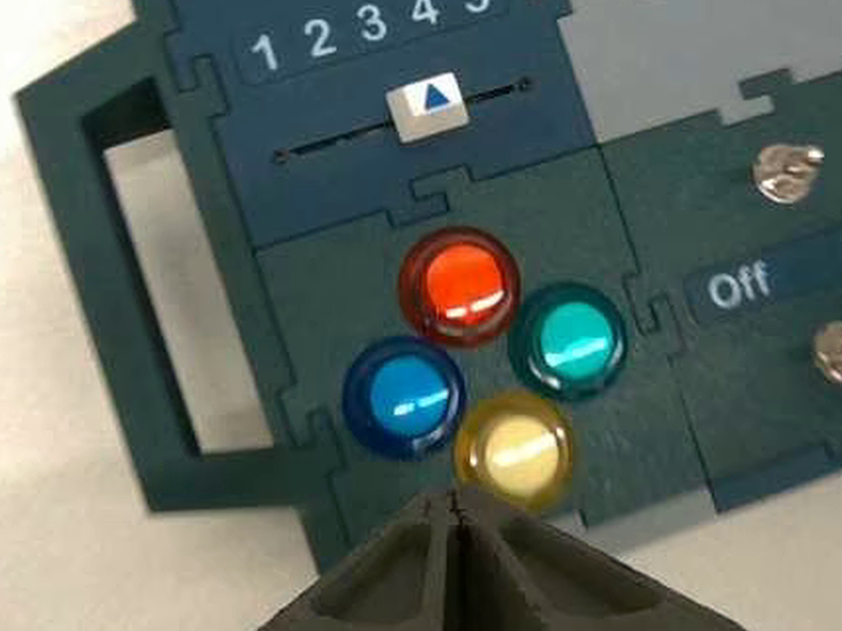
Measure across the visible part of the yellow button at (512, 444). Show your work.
Physical size ≈ 3.1 cm
Endpoints: (464, 422), (571, 471)
Apparent size = √((571 − 464)² + (471 − 422)²) = 118 px
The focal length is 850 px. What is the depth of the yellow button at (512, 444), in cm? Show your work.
Depth = focal length × physical size / apparent size = 850 × 3.1 / 118 = 22.3 cm
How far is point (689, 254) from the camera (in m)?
0.23
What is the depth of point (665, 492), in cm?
22.9
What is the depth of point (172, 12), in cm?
21.8
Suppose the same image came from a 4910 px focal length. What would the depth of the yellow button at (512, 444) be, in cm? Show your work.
Depth = focal length × physical size / apparent size = 4910 × 3.1 / 118 = 129.0 cm
